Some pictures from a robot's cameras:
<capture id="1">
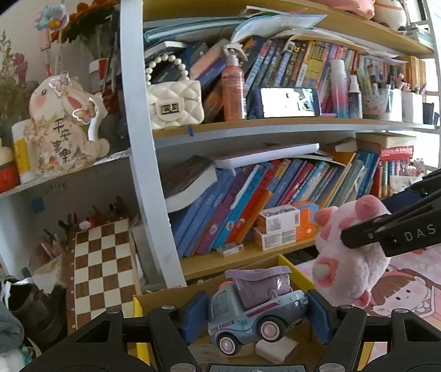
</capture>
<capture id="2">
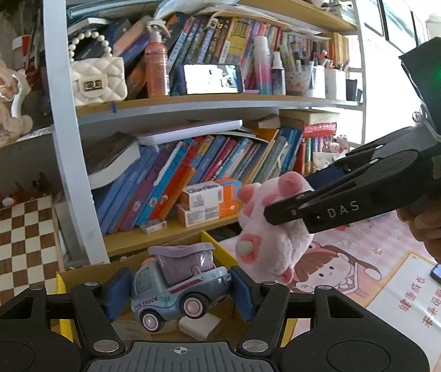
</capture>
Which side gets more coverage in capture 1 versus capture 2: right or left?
left
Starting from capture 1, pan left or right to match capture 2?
right
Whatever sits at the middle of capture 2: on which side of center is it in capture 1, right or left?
right
